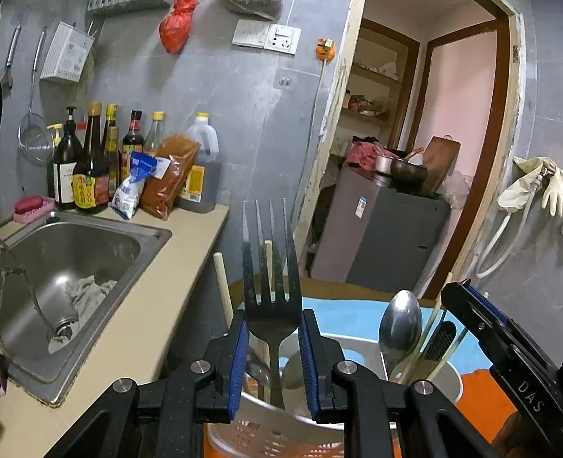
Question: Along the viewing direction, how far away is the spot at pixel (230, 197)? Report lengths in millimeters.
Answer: About 733 mm.

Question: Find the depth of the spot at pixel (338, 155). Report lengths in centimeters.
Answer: Looks like 190.7 cm.

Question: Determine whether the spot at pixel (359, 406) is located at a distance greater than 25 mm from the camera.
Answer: yes

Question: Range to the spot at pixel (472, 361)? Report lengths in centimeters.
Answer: 32.7 cm from the camera.

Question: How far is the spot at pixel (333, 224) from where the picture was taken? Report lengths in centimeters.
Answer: Depth: 154.0 cm.

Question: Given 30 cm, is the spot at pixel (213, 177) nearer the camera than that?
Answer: no

